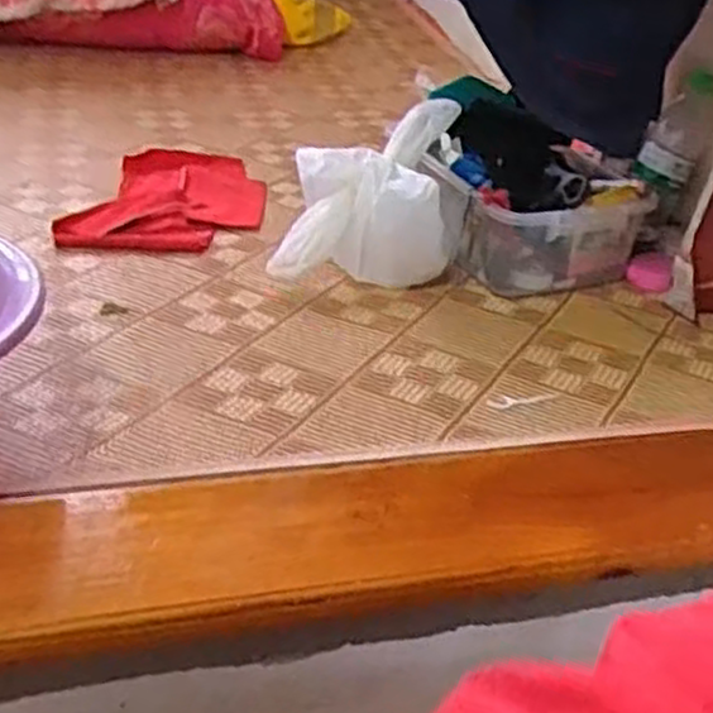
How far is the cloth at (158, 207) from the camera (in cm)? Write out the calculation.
Edge pixels: (55, 219), (259, 228)
Physical span ≈ 23.6 cm
Span in pixels = √((259 − 55)² + (228 − 219)²) = 204 px
Focal length ≈ 970 px
Depth = focal length × physical span / span in pixels = 970 × 23.6 / 204 = 112.2 cm
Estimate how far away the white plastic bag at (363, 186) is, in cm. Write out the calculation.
Edge pixels: (268, 259), (449, 259)
Physical span ≈ 18.9 cm
Span in pixels = 449 − 268 = 181 px
Depth = focal length × physical span / span in pixels = 970 × 18.9 / 181 = 101.3 cm
